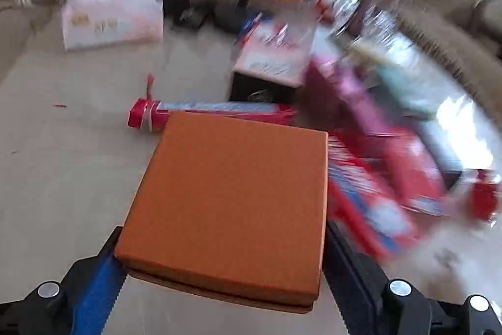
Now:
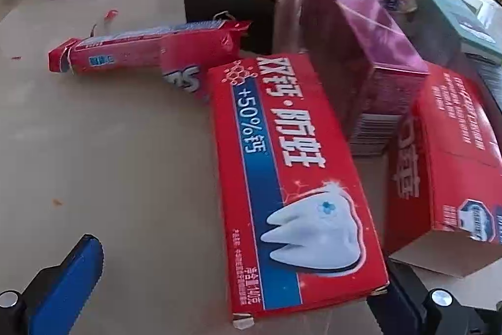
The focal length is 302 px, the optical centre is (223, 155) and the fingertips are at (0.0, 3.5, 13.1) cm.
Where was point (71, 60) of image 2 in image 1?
[152, 120]
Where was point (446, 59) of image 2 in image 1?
[395, 120]
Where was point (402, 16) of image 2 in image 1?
[367, 91]
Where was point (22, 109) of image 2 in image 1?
[95, 153]
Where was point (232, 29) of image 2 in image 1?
[287, 113]
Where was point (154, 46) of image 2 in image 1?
[232, 120]
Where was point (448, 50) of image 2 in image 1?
[396, 115]
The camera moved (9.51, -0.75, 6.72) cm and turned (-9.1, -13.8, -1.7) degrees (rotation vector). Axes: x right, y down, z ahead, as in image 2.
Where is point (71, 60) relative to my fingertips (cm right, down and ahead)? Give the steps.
Same point in image 1: (152, 120)
Lens distortion: too large to triangulate
Estimated depth ≈ 16.8 cm
Right of the camera ≈ -9.6 cm
Down from the camera ≈ -6.0 cm
From the fingertips = (right, down, depth) - fingertips = (-9.6, -6.0, 16.8) - (0.0, 3.5, 13.1) = (-9.6, -9.5, 3.7) cm
Between the fingers? no
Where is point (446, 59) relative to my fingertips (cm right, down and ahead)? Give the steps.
Same point in image 1: (395, 120)
Lens distortion: too large to triangulate
Estimated depth ≈ 14.8 cm
Right of the camera ≈ 14.4 cm
Down from the camera ≈ -6.2 cm
From the fingertips = (right, down, depth) - fingertips = (14.4, -6.2, 14.8) - (0.0, 3.5, 13.1) = (14.4, -9.7, 1.7) cm
Between the fingers? no
